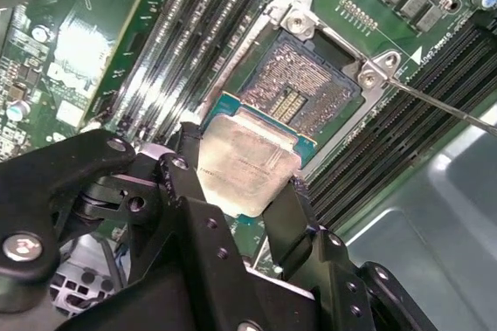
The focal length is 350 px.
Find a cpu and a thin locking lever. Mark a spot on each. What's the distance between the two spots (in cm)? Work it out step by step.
Cpu: at (244, 166), depth ~ 14.2 cm
Thin locking lever: at (438, 104), depth ~ 13.8 cm
Offset across the image ~ 8.2 cm
Depth offset = 14.2 - 13.8 = 0.4 cm
Straight-line distance = sqrt(offset across the image**2 + depth offset**2) = sqrt(8.2**2 + 0.4**2) = 8.2 cm
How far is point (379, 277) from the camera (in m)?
0.11
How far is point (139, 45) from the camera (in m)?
0.16
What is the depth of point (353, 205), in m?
0.22
